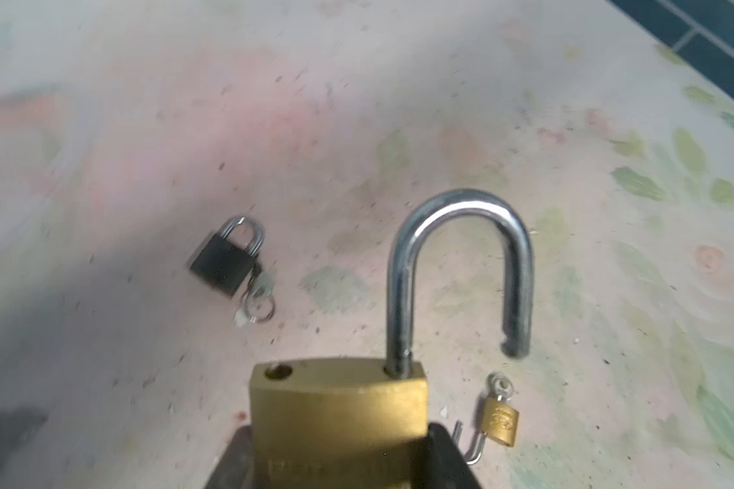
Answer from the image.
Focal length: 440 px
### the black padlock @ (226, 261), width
5.1 centimeters

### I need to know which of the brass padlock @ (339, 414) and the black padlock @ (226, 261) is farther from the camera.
the black padlock

